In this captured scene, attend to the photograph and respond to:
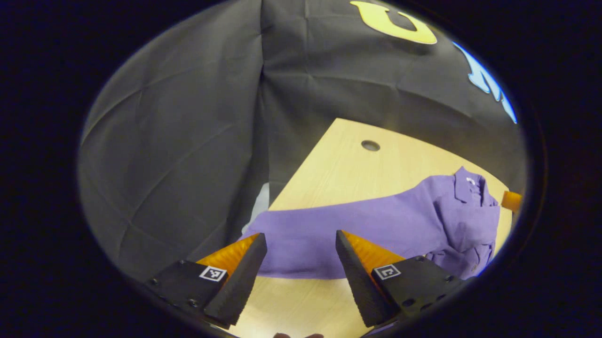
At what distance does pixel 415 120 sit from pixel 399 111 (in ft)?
0.232

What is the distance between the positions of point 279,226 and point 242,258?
108 millimetres

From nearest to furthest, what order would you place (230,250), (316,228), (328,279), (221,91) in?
(230,250)
(328,279)
(316,228)
(221,91)

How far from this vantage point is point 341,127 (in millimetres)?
434

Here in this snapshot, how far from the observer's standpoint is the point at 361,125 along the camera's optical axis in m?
0.448

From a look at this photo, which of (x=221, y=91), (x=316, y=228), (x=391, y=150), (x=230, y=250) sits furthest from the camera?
(x=221, y=91)

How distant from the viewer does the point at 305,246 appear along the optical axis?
172mm

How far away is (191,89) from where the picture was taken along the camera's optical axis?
346mm

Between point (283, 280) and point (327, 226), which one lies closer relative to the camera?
point (283, 280)

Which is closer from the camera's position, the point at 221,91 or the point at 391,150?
the point at 391,150

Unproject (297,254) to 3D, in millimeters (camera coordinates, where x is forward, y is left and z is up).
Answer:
(161, 5, -114)

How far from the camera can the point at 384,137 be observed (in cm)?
38.9

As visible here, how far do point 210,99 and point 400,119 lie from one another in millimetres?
708

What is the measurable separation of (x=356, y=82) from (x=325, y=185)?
0.454m

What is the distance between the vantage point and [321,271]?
0.470 feet

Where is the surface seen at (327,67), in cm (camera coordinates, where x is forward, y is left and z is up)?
(43.4, -10.3, 45.9)

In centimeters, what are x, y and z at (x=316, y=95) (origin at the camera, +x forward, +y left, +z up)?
(54.6, -6.5, 36.7)

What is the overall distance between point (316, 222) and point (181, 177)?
506 mm

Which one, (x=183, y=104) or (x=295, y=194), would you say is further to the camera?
(x=183, y=104)

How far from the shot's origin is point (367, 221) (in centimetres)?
19.7

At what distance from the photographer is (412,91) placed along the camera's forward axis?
31.9 cm

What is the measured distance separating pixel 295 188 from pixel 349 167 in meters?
0.120

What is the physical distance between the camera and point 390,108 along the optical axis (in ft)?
1.345
